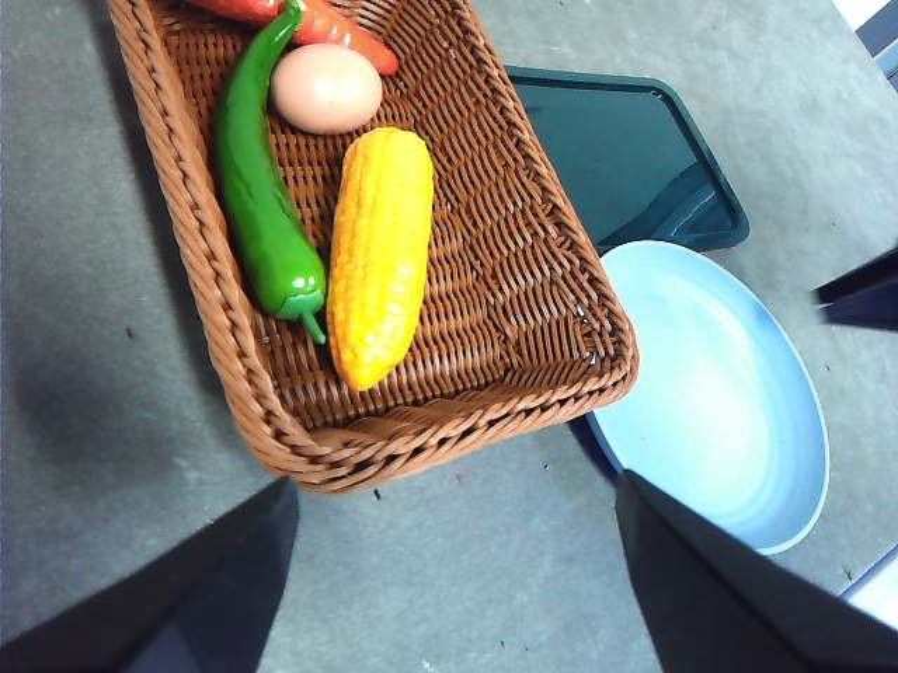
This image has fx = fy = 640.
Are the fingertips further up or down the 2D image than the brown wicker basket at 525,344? The fingertips are further down in the 2D image.
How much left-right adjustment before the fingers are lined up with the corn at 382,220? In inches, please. Roughly 1.4in left for the corn at 382,220.
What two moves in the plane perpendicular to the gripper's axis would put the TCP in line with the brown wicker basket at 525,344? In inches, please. Aligning the claw with the brown wicker basket at 525,344 in the tool frame takes 1.3in right and 2.1in down.
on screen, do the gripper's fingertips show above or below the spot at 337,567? The gripper's fingertips appear above the spot at 337,567 in the image.
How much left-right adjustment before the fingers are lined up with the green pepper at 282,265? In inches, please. Roughly 3.0in left for the green pepper at 282,265.
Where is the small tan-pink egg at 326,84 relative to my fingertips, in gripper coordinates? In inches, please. The TCP reaches the small tan-pink egg at 326,84 after a tool-frame translation of 2.7in left, 3.1in up and 9.5in forward.
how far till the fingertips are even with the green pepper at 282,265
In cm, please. Around 15.5cm to go.
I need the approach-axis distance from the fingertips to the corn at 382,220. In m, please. Estimated 0.184m.
